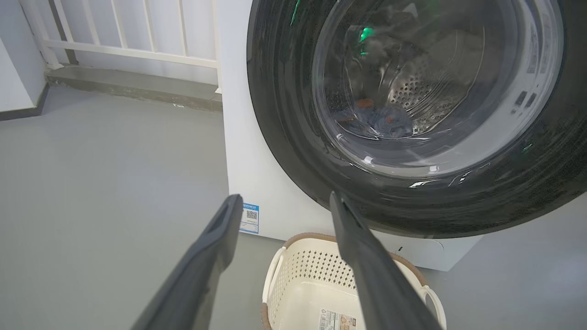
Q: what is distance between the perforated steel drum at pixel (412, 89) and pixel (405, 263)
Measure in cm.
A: 31.9 centimeters
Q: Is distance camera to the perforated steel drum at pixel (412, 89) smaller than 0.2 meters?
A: No
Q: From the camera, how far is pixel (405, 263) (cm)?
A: 41.9 centimeters
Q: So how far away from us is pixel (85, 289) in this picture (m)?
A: 0.443 meters
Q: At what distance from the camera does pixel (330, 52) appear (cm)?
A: 33.6 centimeters
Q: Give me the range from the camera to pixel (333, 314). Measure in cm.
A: 46.2 centimeters
